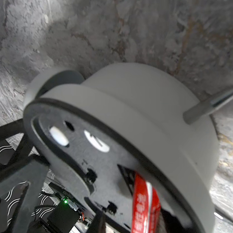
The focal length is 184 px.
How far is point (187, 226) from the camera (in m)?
0.07
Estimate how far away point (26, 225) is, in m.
0.13
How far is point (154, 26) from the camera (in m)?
0.09
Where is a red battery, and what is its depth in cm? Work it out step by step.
Pixel: (143, 221)
Endpoints: (131, 221), (158, 223)
Span in pixels = sqrt((158 - 131)^2 + (223 - 221)^2) = 27 px
Physical span ≈ 1.2 cm
Distance = focal length * physical span / span in pixels = 184 * 1.2 / 27 = 8.2 cm
